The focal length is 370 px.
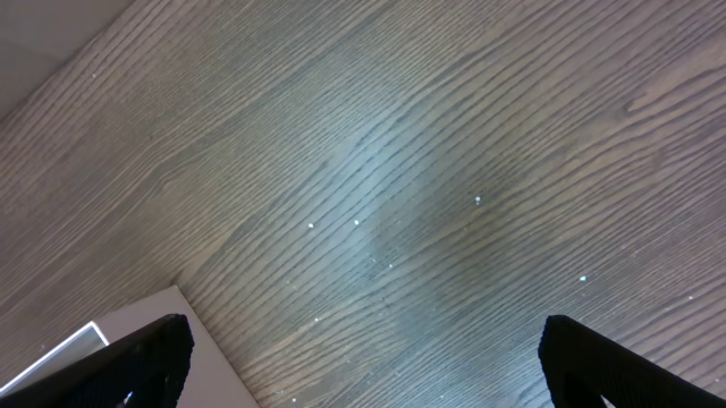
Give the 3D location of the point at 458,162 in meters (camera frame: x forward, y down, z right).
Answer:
(0.339, -0.037, 0.091)

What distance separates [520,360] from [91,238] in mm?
456

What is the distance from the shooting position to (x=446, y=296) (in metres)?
0.346

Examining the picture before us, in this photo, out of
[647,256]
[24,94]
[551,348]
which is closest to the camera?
[551,348]

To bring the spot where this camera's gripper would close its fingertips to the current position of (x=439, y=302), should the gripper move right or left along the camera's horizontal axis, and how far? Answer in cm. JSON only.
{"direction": "right", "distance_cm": 7.6}

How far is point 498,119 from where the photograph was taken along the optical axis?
33.2 centimetres

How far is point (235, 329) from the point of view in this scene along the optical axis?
37.7 cm

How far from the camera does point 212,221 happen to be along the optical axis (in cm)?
37.5

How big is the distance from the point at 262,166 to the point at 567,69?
11.59 inches

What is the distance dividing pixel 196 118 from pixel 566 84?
35.2 cm

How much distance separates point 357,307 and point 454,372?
109 millimetres

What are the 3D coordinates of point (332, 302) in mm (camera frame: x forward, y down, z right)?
(361, 98, -26)

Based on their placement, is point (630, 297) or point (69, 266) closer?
point (630, 297)

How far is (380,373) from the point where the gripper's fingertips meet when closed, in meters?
0.295

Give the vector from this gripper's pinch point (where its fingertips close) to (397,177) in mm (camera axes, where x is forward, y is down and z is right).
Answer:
(252, -59, 36)

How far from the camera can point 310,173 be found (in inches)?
14.11

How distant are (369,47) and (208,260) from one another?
0.265 metres

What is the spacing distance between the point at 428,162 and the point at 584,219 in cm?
14.7

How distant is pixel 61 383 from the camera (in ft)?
0.200

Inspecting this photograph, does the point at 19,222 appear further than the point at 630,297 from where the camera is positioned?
Yes

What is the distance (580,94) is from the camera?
32.2 centimetres

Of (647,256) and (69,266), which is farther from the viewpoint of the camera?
(69,266)

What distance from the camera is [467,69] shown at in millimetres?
334

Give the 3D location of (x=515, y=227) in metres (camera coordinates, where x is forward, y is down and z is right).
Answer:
(0.334, 0.023, 0.142)

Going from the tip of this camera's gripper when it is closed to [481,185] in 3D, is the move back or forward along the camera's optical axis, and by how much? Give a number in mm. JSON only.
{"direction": "forward", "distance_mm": 242}

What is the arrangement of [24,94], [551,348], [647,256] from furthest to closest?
[24,94] > [647,256] > [551,348]

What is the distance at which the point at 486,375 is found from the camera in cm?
34.4
